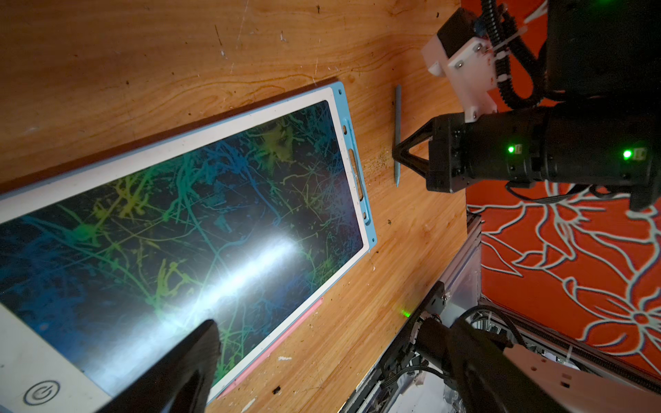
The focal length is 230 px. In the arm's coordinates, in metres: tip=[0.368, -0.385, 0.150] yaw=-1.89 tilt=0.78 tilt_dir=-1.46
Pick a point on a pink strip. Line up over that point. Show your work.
Pink strip: pixel (271, 349)
Where the gripper would land: (231, 247)
Offset right in the image ≈ 0.031 m
Offset up in the image ≈ -0.108 m
Image right, in the arm's axes = (cos(yaw), sin(yaw)) = (cos(-1.89), sin(-1.89)) = (-0.314, -0.949)
Image up, in the arm's axes = (-sin(yaw), cos(yaw)) = (0.949, -0.314)
Move = offset right * image right + offset up * image up = 0.031 * (-0.314, -0.949) + (-0.108) * (0.949, -0.314) = (-0.112, 0.004) m
New position = tip + move = (0.368, -0.385) + (-0.112, 0.004) = (0.256, -0.381) m
Distance to move = sqrt((-0.112)^2 + 0.004^2) = 0.112 m
Lined up before moving (within 0.02 m)? 0.112 >= 0.02, so no
